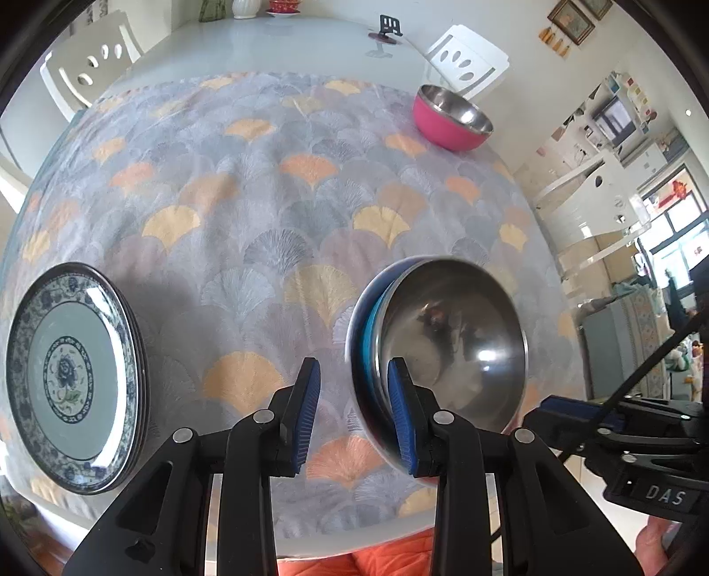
Input: How far back from the lens is the spot at pixel (144, 267) (mm)?
Output: ~173 millimeters
Input: What's the camera depth reading for the spot at pixel (243, 407) (mm)?
Output: ~163 millimeters
Input: Depth of the spot at pixel (307, 298) from the viewer (mm)?
Output: ~204 millimeters
Input: Estimate the camera's range to the spot at pixel (279, 74). (Unit: mm)
Output: ~307 millimeters
Input: How far is the spot at pixel (229, 141) from me, looking through this camera (mm)?
Output: ~238 millimeters
Input: Need depth of the spot at pixel (305, 425) from the camera. (Unit: mm)
Output: ~83 millimeters
Input: How far would I have to move to get from the spot at pixel (305, 425) to the spot at pixel (229, 141) in a straight line (mm)?
Output: ~285 millimeters
